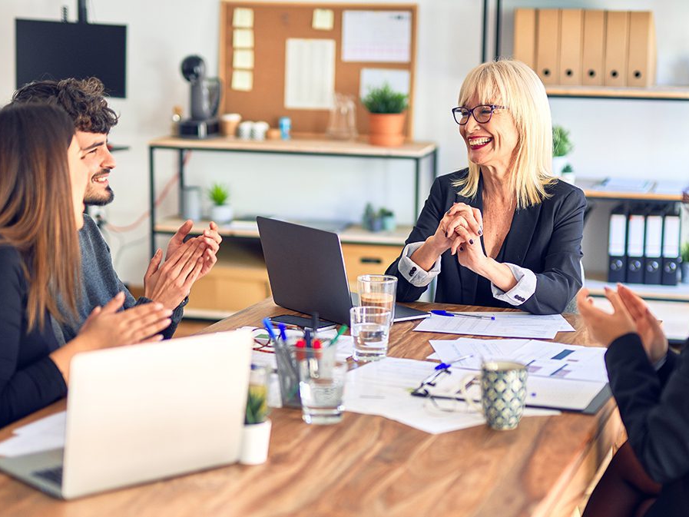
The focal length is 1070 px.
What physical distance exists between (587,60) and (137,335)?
10.1ft

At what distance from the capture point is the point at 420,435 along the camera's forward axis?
1.51 meters

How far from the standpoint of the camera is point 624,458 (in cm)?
188

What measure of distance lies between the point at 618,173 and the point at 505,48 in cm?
74

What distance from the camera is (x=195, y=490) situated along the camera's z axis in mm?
1297

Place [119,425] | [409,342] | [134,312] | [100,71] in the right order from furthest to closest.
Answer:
[100,71] > [409,342] > [134,312] > [119,425]

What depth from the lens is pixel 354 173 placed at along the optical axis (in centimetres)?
498

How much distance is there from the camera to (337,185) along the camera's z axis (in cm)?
500

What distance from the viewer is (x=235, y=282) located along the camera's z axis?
4.64 meters

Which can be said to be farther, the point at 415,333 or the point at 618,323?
the point at 415,333

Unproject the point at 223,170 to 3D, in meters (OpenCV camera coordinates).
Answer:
(-0.58, -0.42, 5.13)

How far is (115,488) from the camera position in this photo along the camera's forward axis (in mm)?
1292

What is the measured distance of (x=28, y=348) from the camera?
165cm

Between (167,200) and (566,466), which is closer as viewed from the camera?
(566,466)

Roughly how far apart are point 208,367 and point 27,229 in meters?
0.50

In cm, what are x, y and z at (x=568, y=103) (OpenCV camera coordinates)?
(98, -68, 464)

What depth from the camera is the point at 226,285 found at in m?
4.66

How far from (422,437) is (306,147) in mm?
3155

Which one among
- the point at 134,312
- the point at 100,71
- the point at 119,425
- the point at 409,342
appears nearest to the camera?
the point at 119,425

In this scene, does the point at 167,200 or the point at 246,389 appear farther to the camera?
the point at 167,200

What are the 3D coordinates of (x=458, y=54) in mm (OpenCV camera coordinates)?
(509, -912, 4766)

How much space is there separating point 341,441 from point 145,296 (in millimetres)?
799

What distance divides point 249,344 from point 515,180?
1.46 meters
